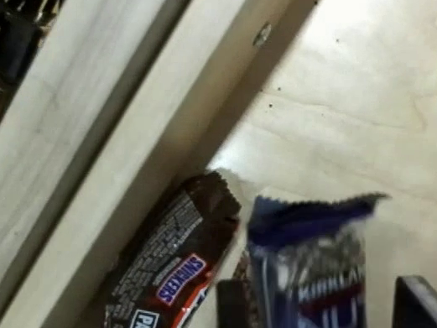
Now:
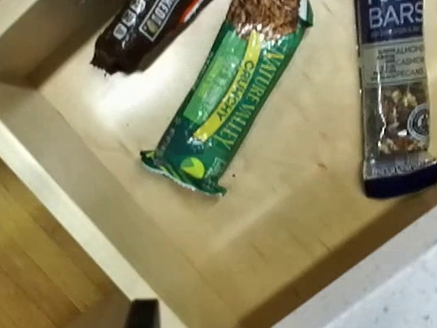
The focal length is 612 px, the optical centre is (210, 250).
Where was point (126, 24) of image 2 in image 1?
out of view
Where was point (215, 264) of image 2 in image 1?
out of view
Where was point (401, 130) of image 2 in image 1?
out of view
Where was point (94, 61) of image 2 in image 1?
out of view
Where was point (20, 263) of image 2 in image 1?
out of view
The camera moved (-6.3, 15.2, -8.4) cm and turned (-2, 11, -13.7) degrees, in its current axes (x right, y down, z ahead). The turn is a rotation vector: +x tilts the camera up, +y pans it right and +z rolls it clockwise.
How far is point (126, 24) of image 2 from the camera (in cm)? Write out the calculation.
Same point in image 1: out of view, so can't triangulate
Depth ≈ 32.6 cm
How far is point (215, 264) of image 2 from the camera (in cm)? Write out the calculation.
Same point in image 1: out of view, so can't triangulate
Depth ≈ 39.4 cm
